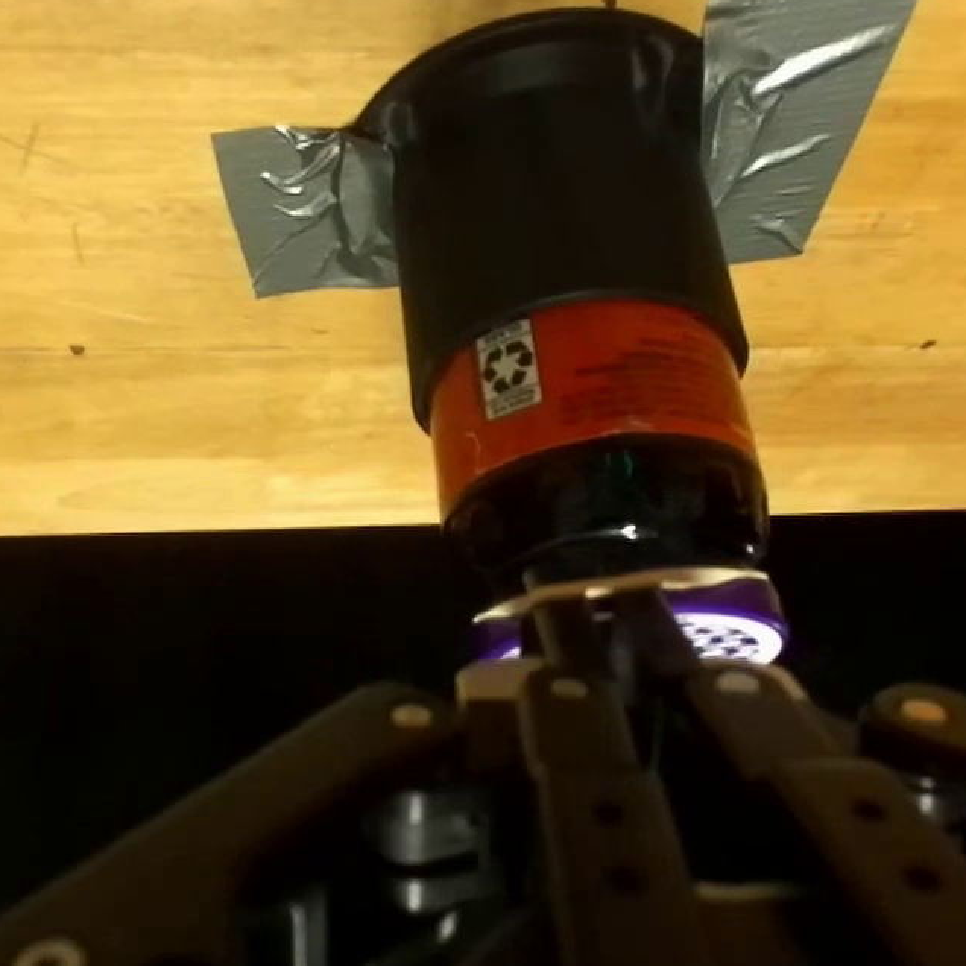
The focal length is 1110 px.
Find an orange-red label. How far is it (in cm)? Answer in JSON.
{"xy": [600, 368], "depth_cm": 22.6}
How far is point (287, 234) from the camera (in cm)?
30.9
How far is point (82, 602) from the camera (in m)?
0.664
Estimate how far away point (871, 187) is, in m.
0.311
